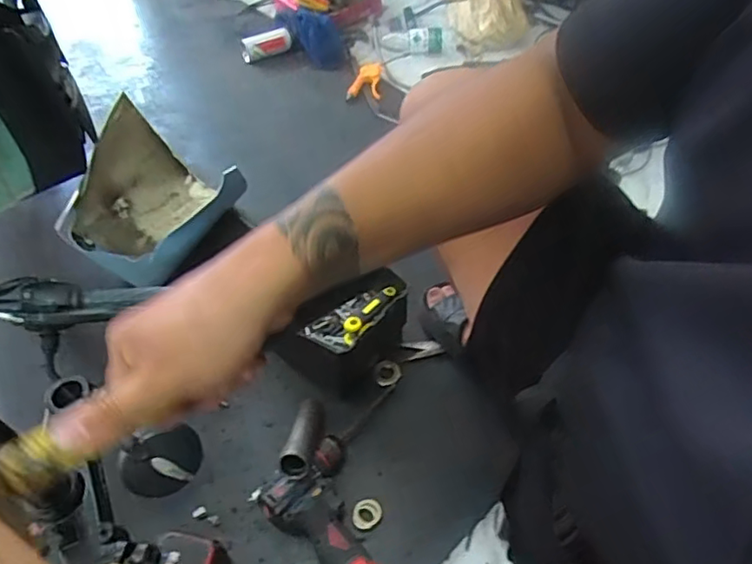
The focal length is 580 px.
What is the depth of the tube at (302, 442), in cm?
80.3
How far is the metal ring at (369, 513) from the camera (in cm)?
79.0
